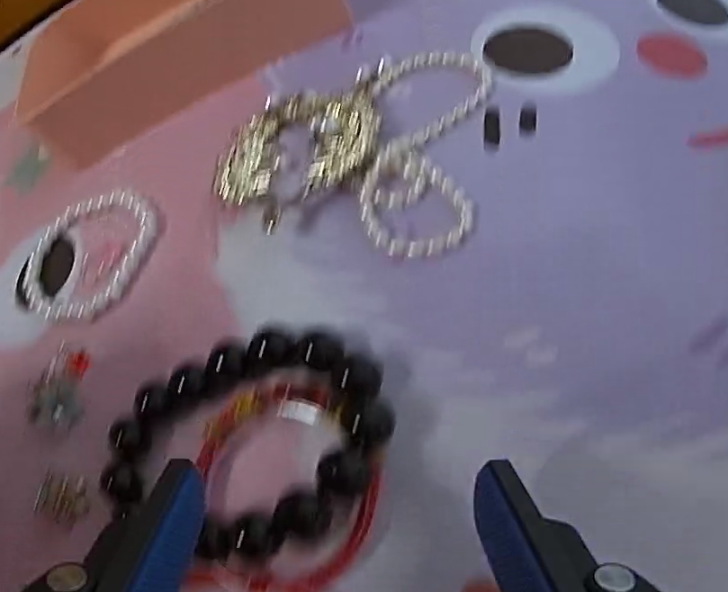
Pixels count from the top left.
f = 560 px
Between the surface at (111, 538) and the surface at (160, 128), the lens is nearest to the surface at (111, 538).
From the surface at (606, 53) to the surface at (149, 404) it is 23.1 centimetres.
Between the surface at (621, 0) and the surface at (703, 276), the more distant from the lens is the surface at (621, 0).
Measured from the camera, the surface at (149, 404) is 17.2 centimetres away.
